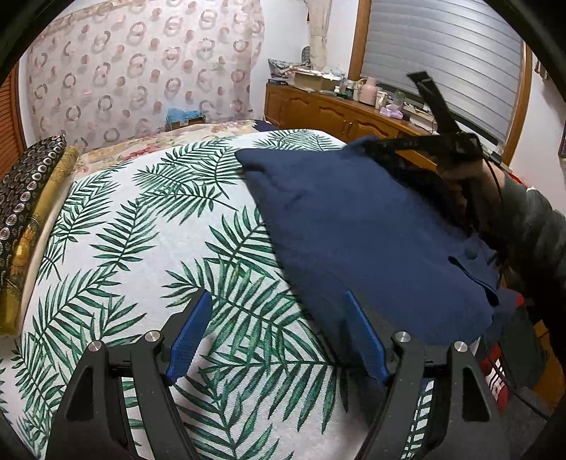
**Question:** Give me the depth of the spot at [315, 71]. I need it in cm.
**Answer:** 143.7

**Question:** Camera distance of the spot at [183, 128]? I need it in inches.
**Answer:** 45.1

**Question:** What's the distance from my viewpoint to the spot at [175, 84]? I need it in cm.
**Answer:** 134.9

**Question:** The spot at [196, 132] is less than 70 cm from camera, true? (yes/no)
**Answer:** No.

